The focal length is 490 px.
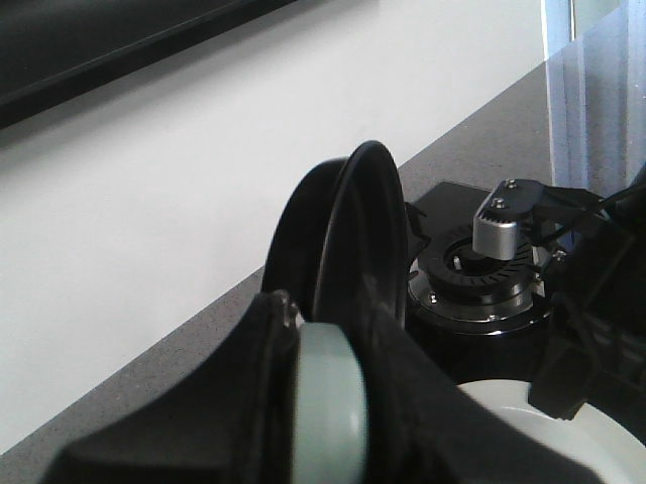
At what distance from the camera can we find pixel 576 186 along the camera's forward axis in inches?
25.23

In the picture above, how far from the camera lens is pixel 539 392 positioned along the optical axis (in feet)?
1.08

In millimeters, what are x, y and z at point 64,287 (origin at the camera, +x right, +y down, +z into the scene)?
(-275, 72, 529)

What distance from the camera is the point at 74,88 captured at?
0.43 meters

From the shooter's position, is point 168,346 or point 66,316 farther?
point 168,346

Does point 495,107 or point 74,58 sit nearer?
point 74,58

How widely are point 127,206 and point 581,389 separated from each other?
0.46 meters

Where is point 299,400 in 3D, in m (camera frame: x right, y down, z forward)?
(-0.004, 0.031, 0.085)

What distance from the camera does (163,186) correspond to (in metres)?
0.57

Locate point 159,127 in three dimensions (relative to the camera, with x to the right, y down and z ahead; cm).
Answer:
(-18.1, -10.2, 54.9)

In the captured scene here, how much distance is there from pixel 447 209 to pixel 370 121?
18.4 centimetres

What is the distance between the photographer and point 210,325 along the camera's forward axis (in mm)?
622

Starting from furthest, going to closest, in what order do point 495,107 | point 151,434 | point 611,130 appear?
point 495,107 > point 611,130 > point 151,434

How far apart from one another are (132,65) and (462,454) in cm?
47.7

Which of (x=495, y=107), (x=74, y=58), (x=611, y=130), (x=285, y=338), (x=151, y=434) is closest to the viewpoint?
(x=151, y=434)

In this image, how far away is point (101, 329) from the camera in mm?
568

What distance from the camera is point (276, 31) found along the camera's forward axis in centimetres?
61.1

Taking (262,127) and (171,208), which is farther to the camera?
(262,127)

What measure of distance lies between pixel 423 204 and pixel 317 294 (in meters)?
0.58

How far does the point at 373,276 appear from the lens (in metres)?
0.26

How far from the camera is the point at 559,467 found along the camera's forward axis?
0.06 meters

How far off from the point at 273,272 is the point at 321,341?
2.40 inches

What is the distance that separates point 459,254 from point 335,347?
46.4 centimetres
